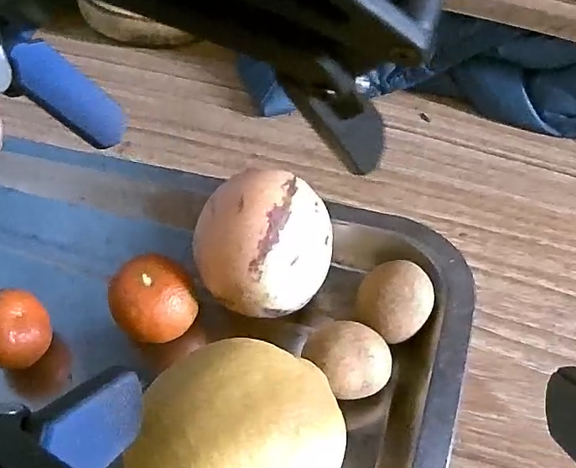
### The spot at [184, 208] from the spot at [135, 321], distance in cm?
~6.4 centimetres.

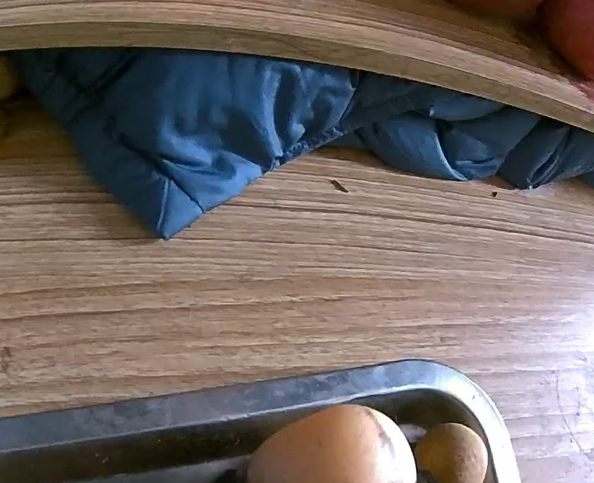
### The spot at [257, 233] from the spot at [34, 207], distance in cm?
~9.1 centimetres.

